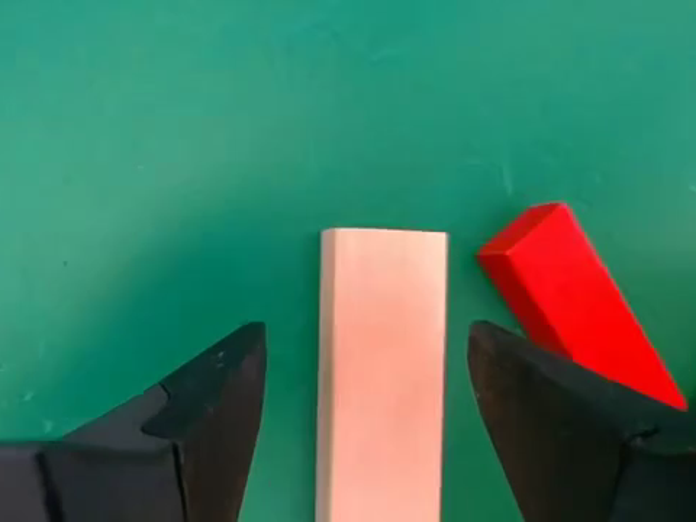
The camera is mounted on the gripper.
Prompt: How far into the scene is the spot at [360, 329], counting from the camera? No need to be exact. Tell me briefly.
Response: 112 millimetres, roughly.

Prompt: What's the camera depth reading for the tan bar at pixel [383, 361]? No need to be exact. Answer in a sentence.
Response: The tan bar at pixel [383, 361] sits about 114 millimetres away.

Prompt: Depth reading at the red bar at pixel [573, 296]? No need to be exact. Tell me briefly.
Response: Depth: 132 millimetres.

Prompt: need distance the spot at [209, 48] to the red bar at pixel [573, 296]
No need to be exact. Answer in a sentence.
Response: It comes to 115 millimetres.

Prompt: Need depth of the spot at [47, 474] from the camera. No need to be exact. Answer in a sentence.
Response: The spot at [47, 474] sits about 35 millimetres away.

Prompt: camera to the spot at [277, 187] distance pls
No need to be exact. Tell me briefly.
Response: Roughly 117 millimetres.

